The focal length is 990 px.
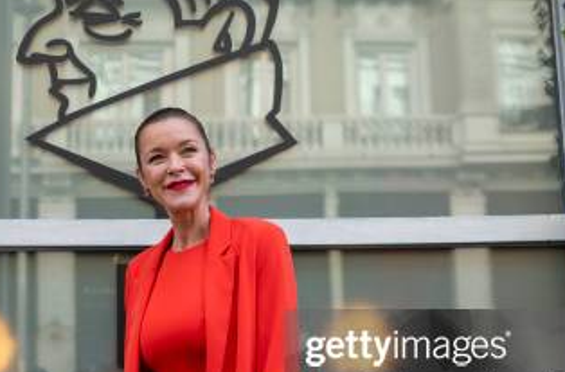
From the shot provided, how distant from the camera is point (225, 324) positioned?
270cm

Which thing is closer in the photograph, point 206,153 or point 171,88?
point 206,153

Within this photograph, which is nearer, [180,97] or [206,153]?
[206,153]

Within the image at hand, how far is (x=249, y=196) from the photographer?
4.79m

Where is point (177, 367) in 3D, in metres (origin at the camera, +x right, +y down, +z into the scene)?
(-0.30, 0.52, 2.77)

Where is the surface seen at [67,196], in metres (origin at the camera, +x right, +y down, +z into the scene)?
(-1.04, 0.05, 4.71)

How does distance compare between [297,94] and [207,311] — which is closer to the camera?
[207,311]

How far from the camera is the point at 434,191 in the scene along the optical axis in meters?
4.91

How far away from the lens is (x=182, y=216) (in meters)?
2.95

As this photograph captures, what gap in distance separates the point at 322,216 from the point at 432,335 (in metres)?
0.76

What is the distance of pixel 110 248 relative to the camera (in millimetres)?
4617

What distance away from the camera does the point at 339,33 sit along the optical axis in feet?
16.6

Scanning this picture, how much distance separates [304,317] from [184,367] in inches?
77.1

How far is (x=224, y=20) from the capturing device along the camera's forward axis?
502cm

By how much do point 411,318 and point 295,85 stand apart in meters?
1.28

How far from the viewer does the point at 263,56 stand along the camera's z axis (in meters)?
5.00

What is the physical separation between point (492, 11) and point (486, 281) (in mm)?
1373

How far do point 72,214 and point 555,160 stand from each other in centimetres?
236

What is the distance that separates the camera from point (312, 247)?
186 inches

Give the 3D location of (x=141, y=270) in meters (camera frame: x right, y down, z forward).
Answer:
(-0.44, 0.26, 3.06)

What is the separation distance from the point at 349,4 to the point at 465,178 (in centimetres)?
105
